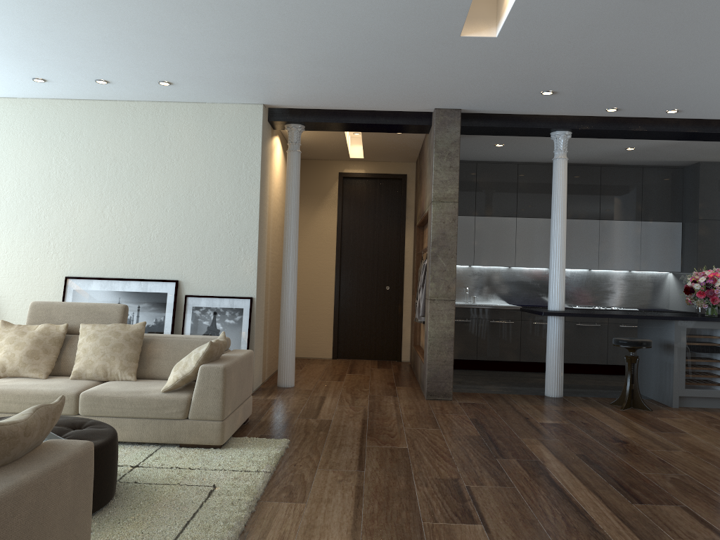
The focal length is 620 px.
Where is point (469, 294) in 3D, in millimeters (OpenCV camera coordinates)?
(1654, 367, 9435)

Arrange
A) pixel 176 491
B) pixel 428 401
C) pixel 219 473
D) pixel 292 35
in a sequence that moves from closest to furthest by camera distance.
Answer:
pixel 176 491 → pixel 219 473 → pixel 292 35 → pixel 428 401

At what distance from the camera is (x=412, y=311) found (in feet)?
29.9

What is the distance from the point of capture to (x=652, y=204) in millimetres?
9018

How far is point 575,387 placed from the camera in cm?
750

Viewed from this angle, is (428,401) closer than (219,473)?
No

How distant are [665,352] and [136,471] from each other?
5.38 metres

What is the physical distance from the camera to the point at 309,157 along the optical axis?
9290 mm

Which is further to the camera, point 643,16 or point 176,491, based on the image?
point 643,16

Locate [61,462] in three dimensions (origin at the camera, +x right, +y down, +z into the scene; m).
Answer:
(-0.97, 0.62, 2.02)

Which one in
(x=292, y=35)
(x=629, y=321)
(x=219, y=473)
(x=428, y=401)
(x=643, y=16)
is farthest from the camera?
(x=629, y=321)

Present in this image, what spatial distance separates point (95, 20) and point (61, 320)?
2.30 metres

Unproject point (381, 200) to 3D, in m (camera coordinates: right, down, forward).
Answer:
(0.33, -1.05, 9.45)

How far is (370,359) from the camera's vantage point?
31.1ft

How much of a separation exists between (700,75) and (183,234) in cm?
500

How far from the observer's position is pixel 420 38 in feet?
15.1

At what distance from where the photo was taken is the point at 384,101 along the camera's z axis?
20.5ft

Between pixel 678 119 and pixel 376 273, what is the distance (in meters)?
4.52

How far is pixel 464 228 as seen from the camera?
908 cm

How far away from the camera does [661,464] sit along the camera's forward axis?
14.1ft

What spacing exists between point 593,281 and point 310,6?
6.80 meters

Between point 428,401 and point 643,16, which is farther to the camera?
point 428,401

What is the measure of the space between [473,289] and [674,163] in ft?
10.9
